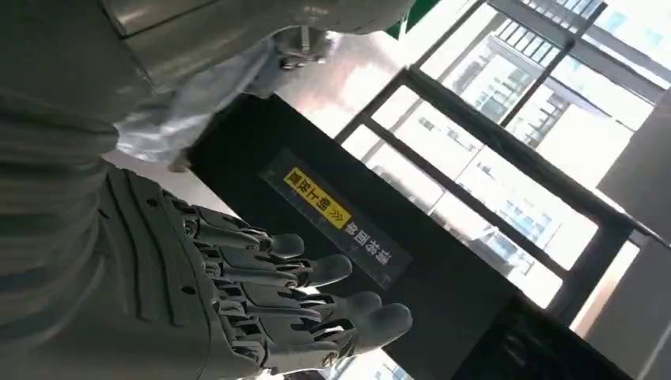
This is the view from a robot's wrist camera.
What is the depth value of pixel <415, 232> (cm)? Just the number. 39.8
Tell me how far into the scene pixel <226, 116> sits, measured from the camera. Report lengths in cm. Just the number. 46.3
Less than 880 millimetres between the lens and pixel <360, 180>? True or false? True
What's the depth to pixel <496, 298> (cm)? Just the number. 37.0
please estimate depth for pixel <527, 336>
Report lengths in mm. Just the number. 357
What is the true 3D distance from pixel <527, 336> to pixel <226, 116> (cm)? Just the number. 44.5
